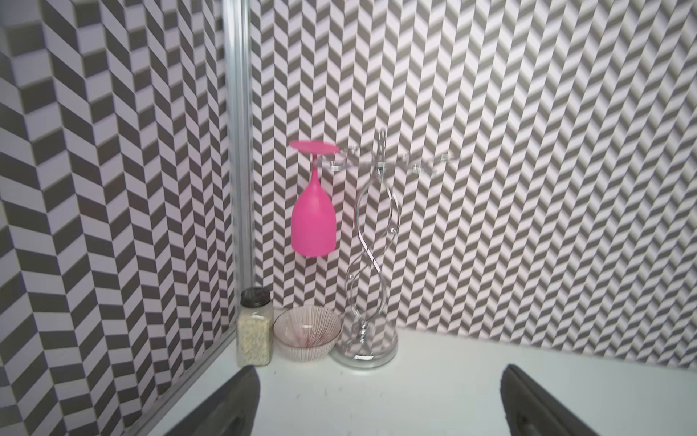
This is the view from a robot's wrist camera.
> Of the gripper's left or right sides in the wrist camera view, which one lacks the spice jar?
Right
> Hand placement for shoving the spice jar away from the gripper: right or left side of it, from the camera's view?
Right
